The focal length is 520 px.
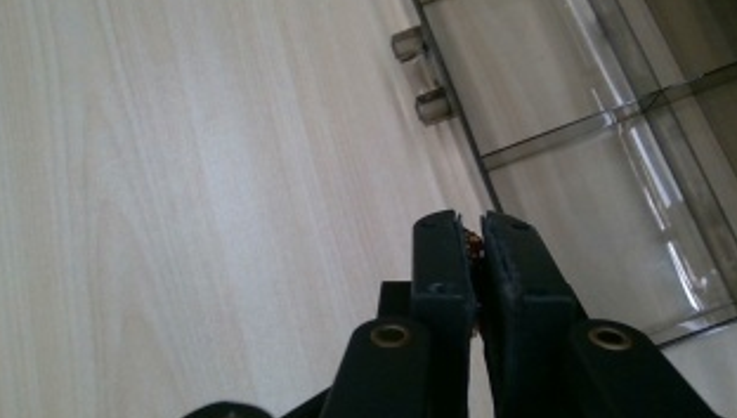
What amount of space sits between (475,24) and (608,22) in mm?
50

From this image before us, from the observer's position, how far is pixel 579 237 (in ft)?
0.569

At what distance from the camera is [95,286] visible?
0.194 metres

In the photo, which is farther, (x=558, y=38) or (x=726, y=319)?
(x=558, y=38)

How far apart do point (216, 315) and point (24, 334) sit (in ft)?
0.228

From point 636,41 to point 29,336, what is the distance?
0.246 meters

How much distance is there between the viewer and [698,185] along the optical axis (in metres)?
0.171

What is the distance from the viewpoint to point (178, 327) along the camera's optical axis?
187 mm

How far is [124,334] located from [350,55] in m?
0.131

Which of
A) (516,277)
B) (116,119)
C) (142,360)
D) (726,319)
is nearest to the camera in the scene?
(516,277)

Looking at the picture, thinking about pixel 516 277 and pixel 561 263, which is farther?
pixel 561 263

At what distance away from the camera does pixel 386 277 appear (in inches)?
7.11

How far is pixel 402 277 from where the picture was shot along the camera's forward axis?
18.0 centimetres

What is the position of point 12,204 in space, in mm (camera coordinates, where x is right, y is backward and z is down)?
(-133, -206, -2)

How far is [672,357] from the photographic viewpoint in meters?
0.161

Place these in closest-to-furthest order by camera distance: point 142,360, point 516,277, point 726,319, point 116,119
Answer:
point 516,277
point 726,319
point 142,360
point 116,119

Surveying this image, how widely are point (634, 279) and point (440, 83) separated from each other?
0.322 ft

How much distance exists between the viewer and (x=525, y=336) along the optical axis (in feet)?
0.229

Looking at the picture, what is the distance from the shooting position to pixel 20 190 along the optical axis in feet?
0.678

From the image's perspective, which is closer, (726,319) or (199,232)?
(726,319)

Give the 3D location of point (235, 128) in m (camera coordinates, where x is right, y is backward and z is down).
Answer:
(-0.050, -0.201, -0.030)

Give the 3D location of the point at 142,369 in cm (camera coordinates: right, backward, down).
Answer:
(-7.8, -18.5, 5.6)

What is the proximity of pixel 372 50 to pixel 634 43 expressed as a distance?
9.9cm
